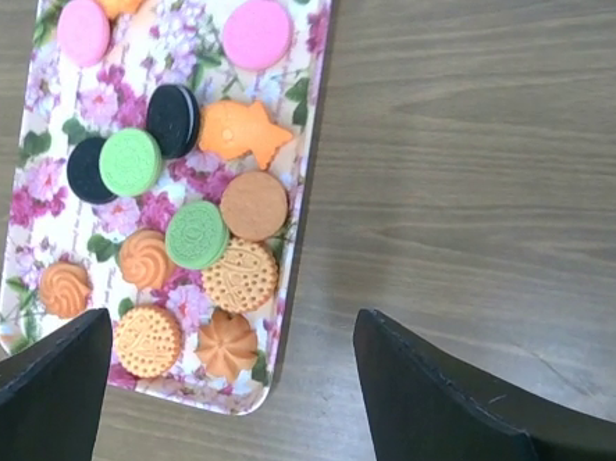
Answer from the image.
Locate the orange swirl cookie at (64,286) first; is the floral tray at (163,45) on its left or right side in the image? Right
Would the fingertips move past the floral tray at (163,45) with the gripper advancing 20 in? Reply YES or NO. YES
Moving the floral tray at (163,45) toward the orange swirl cookie at (64,286): up or down, as seen in the picture? Down
